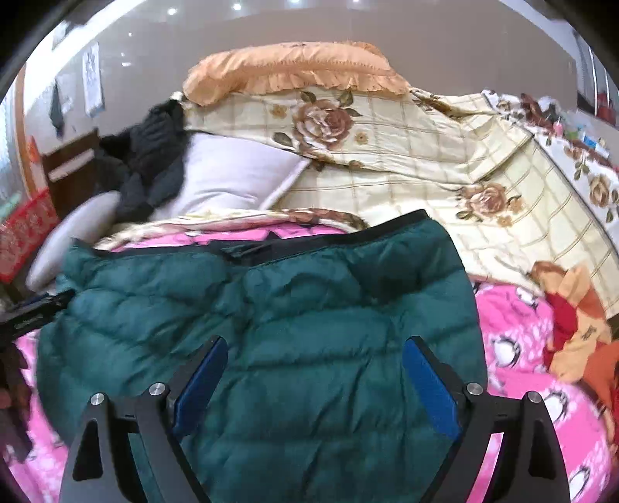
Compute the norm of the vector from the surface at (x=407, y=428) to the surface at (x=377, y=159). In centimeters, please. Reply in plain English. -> A string stretched from the surface at (x=407, y=428) to the surface at (x=377, y=159) would measure 68.0 cm.
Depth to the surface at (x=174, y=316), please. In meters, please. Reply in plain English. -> The depth of the surface at (x=174, y=316) is 0.138 m.
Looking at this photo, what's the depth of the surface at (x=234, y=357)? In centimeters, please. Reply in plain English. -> The distance between the lens and the surface at (x=234, y=357) is 13.4 cm.
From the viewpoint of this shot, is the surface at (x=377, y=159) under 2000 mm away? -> yes
